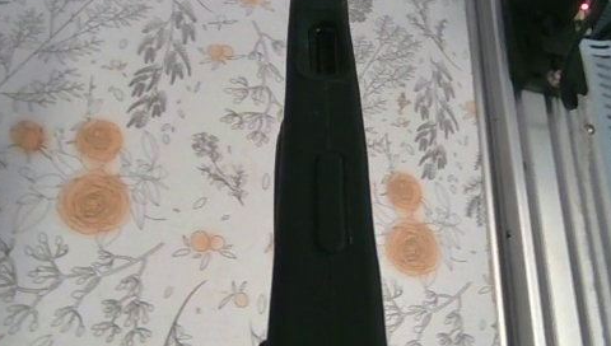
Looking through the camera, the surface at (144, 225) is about 32 cm away.
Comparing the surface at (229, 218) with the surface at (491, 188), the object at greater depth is the surface at (491, 188).
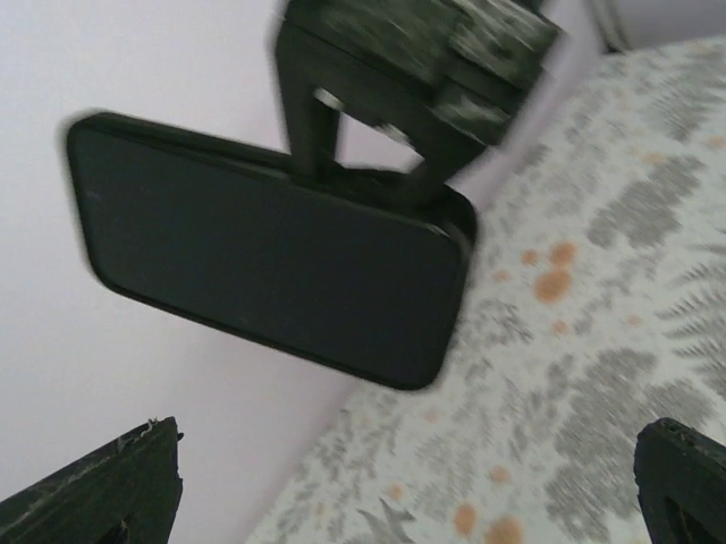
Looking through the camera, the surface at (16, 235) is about 40 cm away.
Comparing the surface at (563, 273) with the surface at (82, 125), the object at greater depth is the surface at (563, 273).
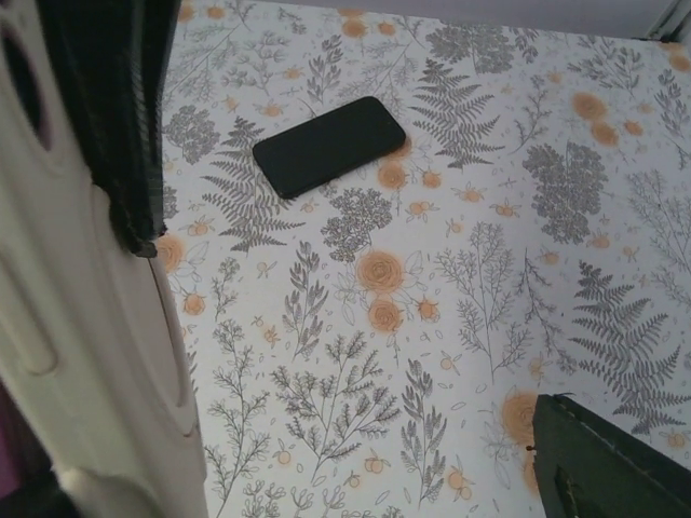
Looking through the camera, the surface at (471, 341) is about 39 cm away.
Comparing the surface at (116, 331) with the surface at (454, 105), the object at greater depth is the surface at (454, 105).
